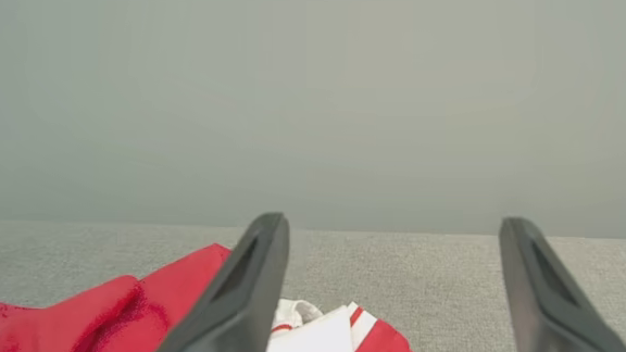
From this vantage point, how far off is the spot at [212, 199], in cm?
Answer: 74.9 cm.
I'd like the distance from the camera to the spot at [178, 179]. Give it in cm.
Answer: 75.0 cm.
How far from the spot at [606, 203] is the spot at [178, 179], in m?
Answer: 0.556 m.
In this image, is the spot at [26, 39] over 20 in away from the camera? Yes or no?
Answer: Yes.
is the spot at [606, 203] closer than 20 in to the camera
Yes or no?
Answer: No.
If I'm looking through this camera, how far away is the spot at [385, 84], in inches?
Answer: 24.5 in.
